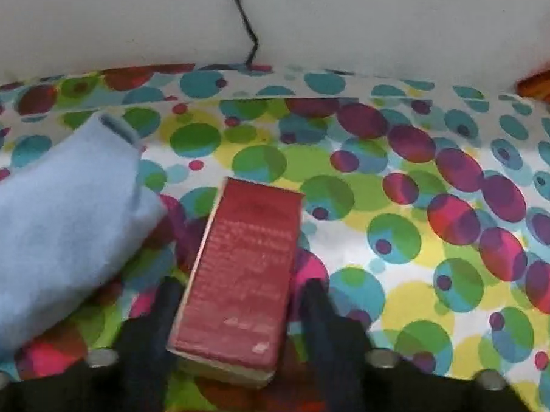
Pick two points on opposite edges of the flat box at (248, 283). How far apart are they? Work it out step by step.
Physical size ≈ 3.0 cm
Edge pixels: (191, 269), (293, 295)
Size in pixels = √((293 - 191)² + (295 - 269)²) = 105 px
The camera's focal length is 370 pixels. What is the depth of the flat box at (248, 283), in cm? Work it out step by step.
Distance = focal length × physical size / size in pixels = 370 × 3.0 / 105 = 10.6 cm
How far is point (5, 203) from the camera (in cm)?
10.3
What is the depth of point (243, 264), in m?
0.106
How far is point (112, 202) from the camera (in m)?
0.100
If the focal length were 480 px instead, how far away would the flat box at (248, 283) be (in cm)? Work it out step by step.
Distance = focal length × physical size / size in pixels = 480 × 3.0 / 105 = 13.7 cm
